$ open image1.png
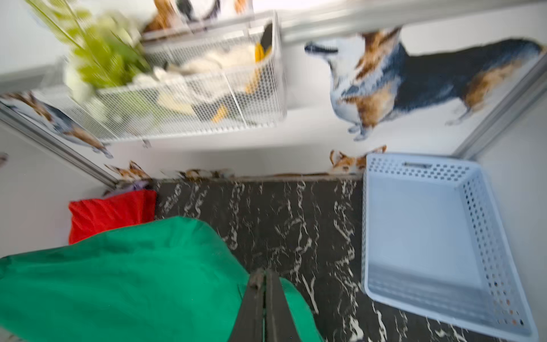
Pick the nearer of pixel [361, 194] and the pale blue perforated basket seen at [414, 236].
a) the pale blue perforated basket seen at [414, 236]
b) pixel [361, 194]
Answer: a)
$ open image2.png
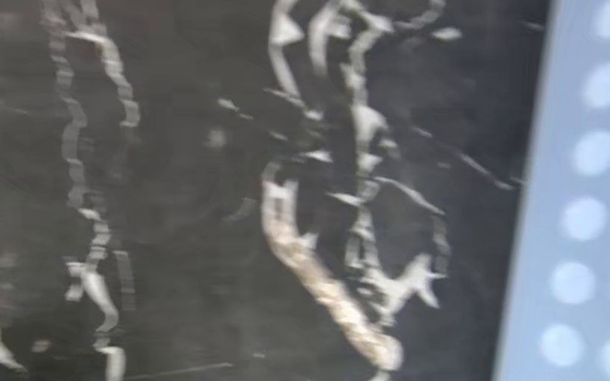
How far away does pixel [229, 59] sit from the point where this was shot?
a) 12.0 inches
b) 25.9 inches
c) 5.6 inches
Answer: c)
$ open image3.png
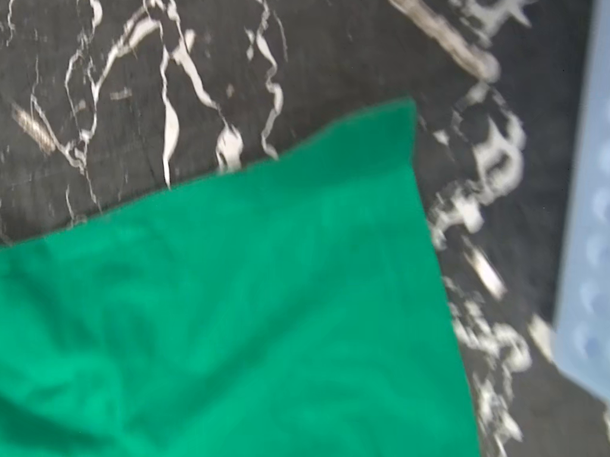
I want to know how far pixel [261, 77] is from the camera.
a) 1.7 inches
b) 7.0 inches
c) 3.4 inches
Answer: b)
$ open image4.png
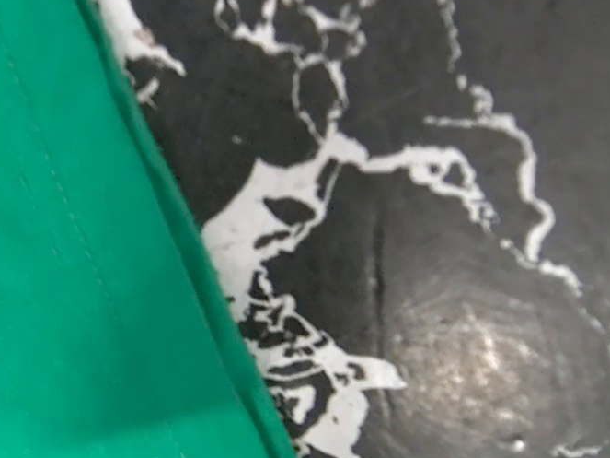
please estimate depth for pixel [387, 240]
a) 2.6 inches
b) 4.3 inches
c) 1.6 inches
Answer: b)
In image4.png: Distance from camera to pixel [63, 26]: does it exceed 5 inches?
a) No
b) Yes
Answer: a)
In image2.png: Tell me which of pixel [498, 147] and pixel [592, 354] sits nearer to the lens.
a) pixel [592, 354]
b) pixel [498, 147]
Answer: a)
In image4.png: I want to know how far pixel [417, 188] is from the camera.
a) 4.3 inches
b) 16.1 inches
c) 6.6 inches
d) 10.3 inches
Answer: a)
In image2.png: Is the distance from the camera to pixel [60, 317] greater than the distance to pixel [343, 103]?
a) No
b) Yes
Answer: a)
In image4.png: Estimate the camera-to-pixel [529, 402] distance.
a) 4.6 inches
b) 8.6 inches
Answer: a)
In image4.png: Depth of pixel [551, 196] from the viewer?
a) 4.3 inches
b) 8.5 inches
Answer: a)
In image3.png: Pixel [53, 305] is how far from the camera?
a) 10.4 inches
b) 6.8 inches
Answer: b)
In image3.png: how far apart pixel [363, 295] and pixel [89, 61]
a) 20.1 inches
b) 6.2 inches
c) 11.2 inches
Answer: b)
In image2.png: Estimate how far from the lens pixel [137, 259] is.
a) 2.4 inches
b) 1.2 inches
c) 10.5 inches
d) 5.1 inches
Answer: d)
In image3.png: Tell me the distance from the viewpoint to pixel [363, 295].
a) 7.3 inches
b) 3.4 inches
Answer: a)
